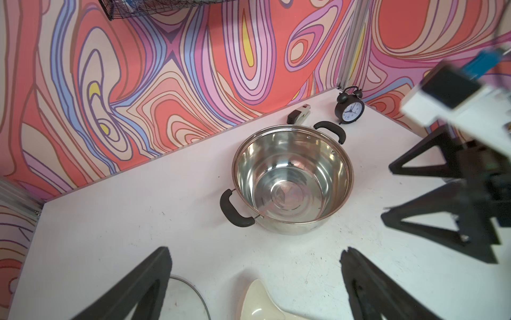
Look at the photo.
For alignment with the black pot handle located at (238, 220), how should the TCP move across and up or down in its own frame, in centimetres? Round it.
Left 3 centimetres, down 15 centimetres.
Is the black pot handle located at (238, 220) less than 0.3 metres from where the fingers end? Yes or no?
Yes.
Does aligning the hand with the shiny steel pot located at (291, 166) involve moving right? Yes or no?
Yes.
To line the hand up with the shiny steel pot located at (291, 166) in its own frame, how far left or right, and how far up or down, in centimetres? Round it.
Right 10 centimetres, down 17 centimetres.
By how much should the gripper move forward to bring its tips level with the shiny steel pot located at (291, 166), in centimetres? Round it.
39 centimetres.
